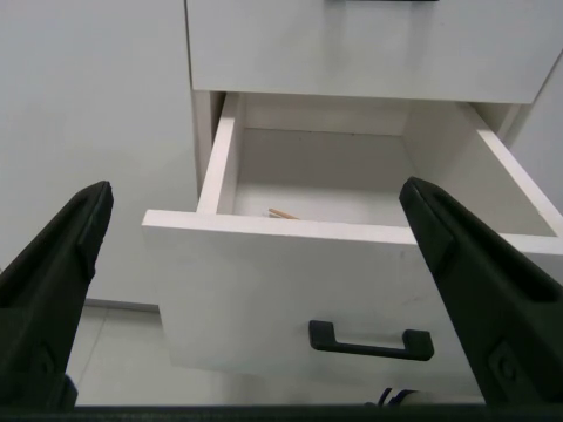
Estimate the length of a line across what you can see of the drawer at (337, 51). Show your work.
Real span ≈ 37.7 cm
Edges: (190, 51), (560, 51)
Span in pixels = 560 − 190 = 370 px
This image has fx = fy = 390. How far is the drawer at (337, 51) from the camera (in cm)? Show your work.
Distance from the camera = focal length × real span / span in pixels = 390 × 37.7 / 370 = 39.7 cm
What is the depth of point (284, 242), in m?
0.280
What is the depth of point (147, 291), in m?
0.697
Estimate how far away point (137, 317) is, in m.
0.797
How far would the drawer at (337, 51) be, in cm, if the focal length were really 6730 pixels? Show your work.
Distance from the camera = focal length × real span / span in pixels = 6730 × 37.7 / 370 = 685.7 cm
